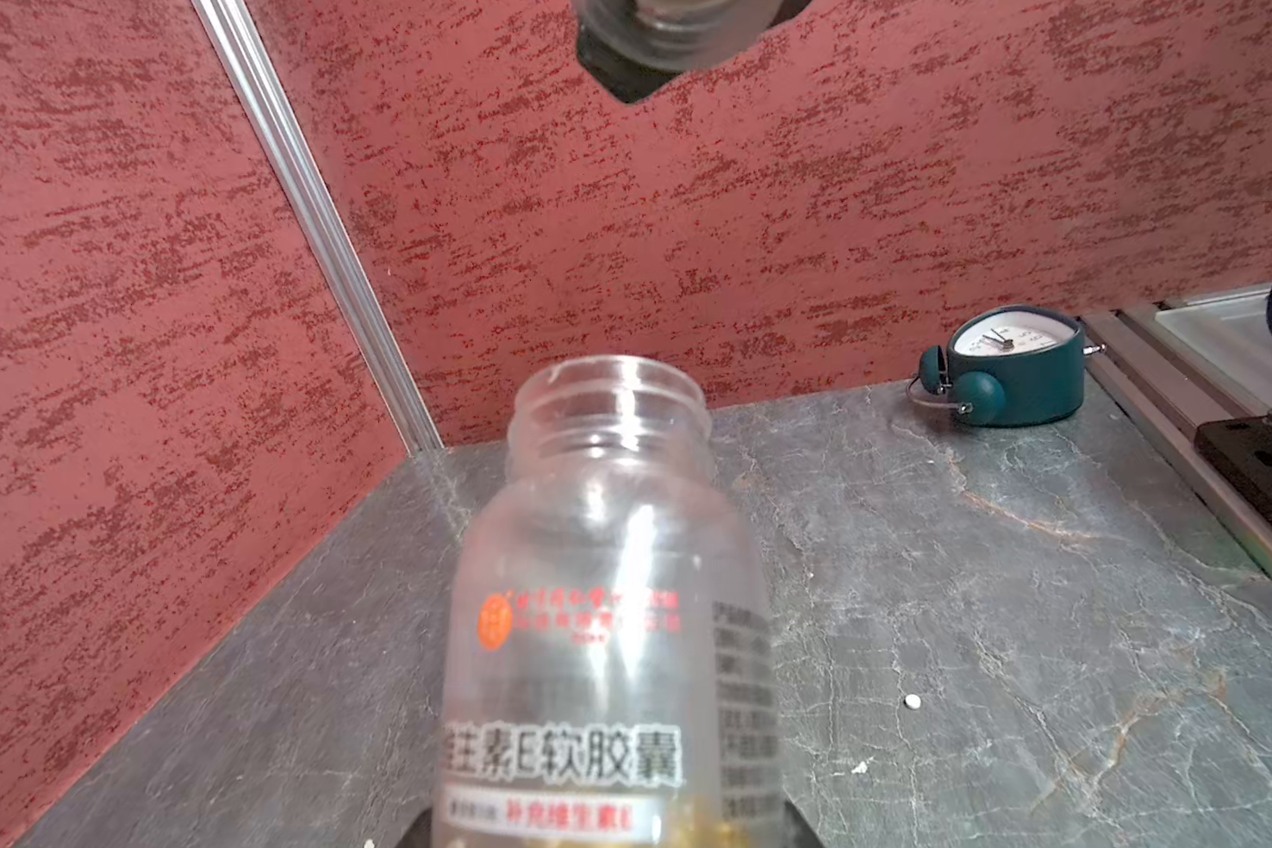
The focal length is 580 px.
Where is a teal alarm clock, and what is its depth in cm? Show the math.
Pixel: (1004, 375)
Opposite edges: (998, 308), (998, 426)
Size in pixels = 426 - 308 = 118 px
True size ≈ 9.1 cm
Distance from the camera = focal length · true size / size in pixels = 580 · 9.1 / 118 = 44.7 cm
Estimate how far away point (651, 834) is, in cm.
6.3
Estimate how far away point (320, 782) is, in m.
0.348
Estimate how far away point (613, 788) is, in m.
0.064
